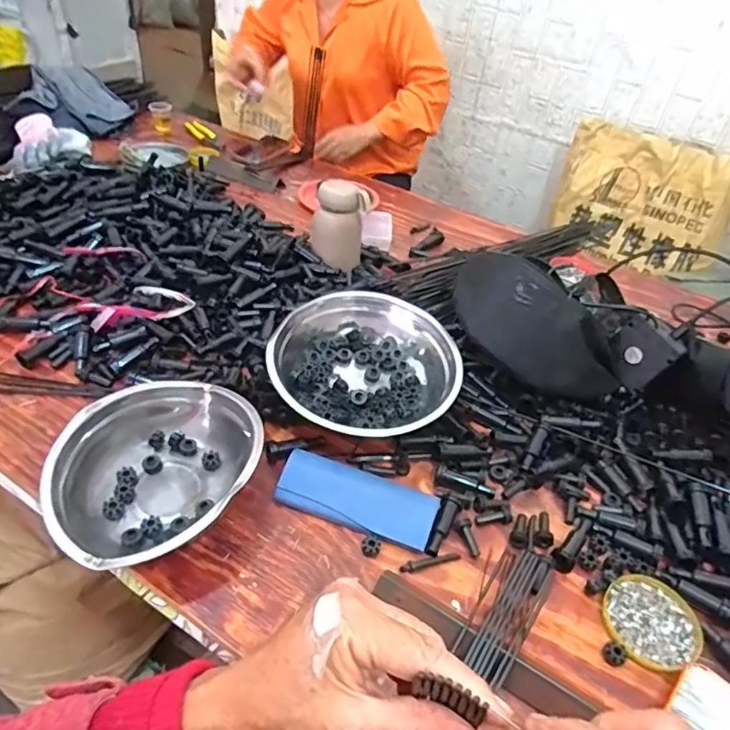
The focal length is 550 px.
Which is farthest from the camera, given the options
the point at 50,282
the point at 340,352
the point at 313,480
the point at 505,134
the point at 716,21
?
the point at 505,134

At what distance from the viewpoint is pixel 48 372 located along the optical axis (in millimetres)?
683

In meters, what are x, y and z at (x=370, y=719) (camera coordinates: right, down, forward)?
(0.003, 0.166, 0.257)

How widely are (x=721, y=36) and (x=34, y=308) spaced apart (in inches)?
65.38

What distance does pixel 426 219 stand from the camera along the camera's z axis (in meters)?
1.115

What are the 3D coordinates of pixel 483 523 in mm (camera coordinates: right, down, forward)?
(124, 166, 575)

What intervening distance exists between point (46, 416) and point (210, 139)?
0.911 meters

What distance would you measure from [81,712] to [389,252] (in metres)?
0.817

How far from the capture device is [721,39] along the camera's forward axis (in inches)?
54.34

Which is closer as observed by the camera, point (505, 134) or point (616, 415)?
point (616, 415)

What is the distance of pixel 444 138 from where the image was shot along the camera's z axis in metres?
1.942

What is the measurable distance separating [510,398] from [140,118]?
3.716ft

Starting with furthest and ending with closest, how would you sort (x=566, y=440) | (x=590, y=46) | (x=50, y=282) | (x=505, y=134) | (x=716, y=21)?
(x=505, y=134) → (x=590, y=46) → (x=716, y=21) → (x=50, y=282) → (x=566, y=440)

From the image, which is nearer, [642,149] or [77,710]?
[77,710]

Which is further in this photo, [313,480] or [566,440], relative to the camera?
[566,440]

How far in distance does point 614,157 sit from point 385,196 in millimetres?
770

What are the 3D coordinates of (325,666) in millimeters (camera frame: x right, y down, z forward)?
(-19, 143, 261)

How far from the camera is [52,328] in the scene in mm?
726

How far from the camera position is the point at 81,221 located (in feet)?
2.979

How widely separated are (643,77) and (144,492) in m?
1.706

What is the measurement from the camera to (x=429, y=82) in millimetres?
1395

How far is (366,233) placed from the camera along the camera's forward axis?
1.003 m

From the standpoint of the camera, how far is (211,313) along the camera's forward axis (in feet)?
2.520
